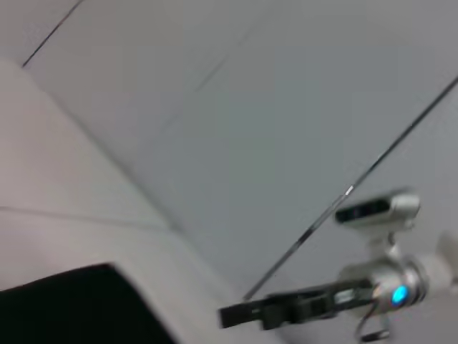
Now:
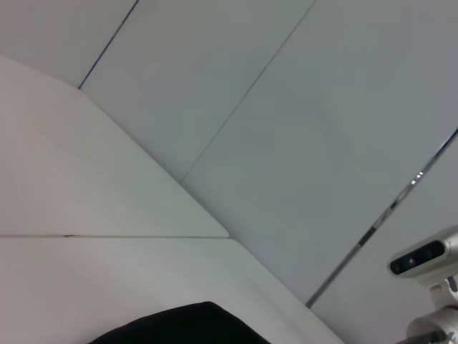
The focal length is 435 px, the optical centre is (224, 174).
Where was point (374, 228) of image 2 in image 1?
[311, 230]
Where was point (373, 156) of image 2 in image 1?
[316, 158]
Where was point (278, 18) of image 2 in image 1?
[234, 15]
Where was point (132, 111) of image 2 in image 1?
[78, 94]
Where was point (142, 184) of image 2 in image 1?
[82, 167]
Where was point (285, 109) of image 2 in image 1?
[235, 105]
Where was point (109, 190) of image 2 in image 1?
[43, 168]
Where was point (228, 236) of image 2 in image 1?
[168, 226]
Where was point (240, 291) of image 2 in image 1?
[174, 281]
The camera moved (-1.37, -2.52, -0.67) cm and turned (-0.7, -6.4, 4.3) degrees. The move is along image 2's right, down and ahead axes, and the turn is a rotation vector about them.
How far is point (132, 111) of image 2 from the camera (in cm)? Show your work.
Match in image 1: (78, 94)
Lens distortion: small
With the camera's turn undone = (78, 94) rotated by (0.7, 6.4, -4.3) degrees = (124, 100)
Parallax in y = 100 - 111 = -11 px
Pixels from centre = 100 - 174 = -74 px
Depth = (focal length * move down - pixels from centre * move ahead) / parallax = (435 * (-2.52) - (-74) * (-0.67)) / (-11) = (-1096.2 - 49.58) / (-11) = -1145.78 / (-11) = 104.2 cm
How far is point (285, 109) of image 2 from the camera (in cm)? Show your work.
Match in image 1: (235, 105)
Lens distortion: small
With the camera's turn undone = (235, 105) rotated by (0.7, 6.4, -4.3) degrees = (279, 96)
Parallax in y = 96 - 109 = -13 px
Pixels from centre = 96 - 174 = -78 px
Depth = (focal length * move down - pixels from centre * move ahead) / parallax = (435 * (-2.52) - (-78) * (-0.67)) / (-13) = (-1096.2 - 52.26) / (-13) = -1148.46 / (-13) = 88.3 cm
